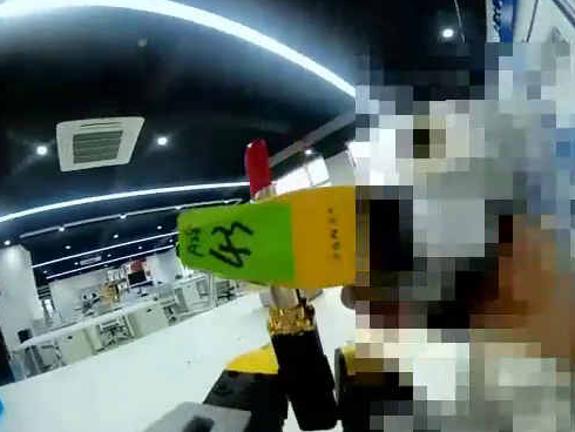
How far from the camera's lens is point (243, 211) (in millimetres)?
67

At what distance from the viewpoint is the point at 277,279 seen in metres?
0.06

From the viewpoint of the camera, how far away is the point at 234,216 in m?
0.07

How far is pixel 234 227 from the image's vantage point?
0.07m
